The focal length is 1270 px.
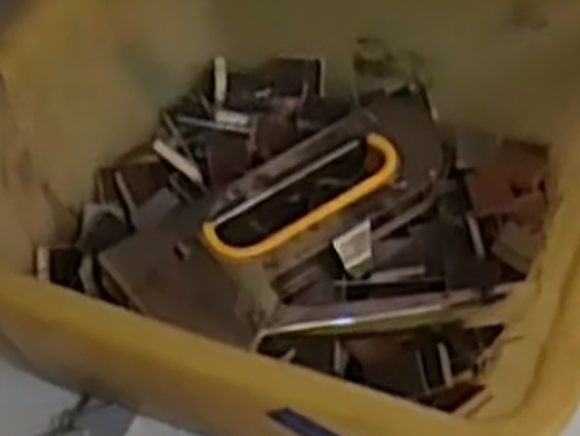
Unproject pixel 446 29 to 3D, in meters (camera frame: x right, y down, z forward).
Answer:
(0.076, -0.090, 0.622)

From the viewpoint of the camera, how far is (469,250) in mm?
572

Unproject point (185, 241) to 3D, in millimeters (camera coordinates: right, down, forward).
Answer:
(-45, 10, 547)

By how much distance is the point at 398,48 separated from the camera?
0.64 m

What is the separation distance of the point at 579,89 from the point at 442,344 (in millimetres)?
149

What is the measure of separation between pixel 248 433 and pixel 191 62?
0.21 m

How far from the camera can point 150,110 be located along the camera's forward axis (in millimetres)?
645

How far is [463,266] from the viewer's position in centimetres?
56.8

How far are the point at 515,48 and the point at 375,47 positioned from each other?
0.234 feet

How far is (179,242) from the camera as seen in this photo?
1.791 feet

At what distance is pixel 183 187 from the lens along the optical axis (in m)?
0.59

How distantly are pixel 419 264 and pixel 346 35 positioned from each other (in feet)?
0.45

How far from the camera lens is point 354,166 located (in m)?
0.59

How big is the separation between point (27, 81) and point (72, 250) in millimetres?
79

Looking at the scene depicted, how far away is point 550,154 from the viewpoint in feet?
2.06

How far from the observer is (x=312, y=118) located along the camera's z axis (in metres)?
0.63

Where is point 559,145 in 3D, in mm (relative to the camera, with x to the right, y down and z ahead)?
(131, -35, 623)
